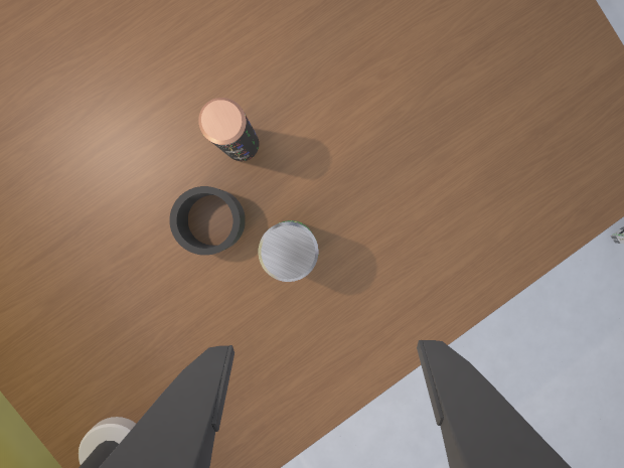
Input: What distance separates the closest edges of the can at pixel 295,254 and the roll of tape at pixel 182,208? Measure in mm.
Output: 37mm
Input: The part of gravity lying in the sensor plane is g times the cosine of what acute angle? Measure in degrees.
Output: 86 degrees
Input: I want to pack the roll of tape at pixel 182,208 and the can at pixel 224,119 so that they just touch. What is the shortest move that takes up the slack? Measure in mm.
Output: 48mm
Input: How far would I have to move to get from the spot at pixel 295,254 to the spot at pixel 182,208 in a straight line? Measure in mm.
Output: 185mm
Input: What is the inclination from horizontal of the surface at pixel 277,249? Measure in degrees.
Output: 0 degrees
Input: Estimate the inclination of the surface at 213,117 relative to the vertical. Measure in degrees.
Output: 90 degrees
